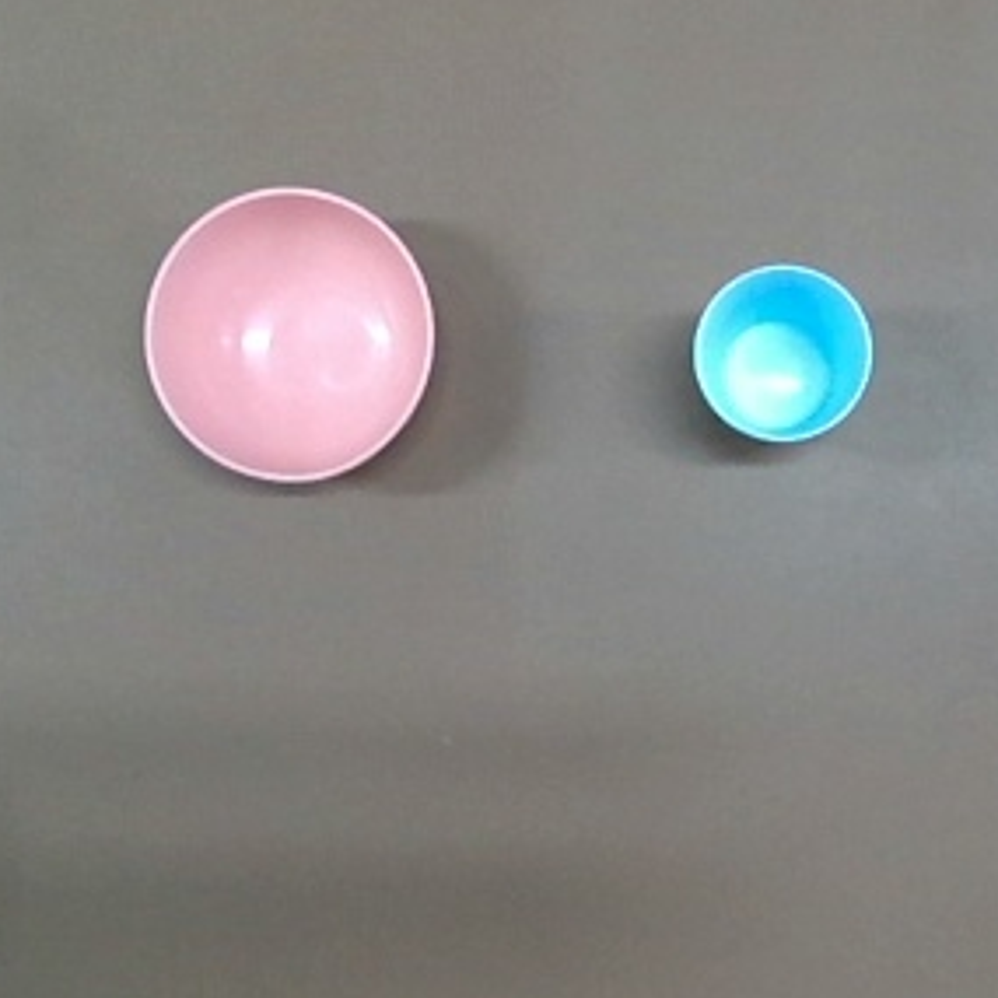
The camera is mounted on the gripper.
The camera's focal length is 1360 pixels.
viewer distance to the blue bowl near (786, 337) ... 65.4cm
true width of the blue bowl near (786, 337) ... 8.1cm
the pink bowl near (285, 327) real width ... 13.2cm
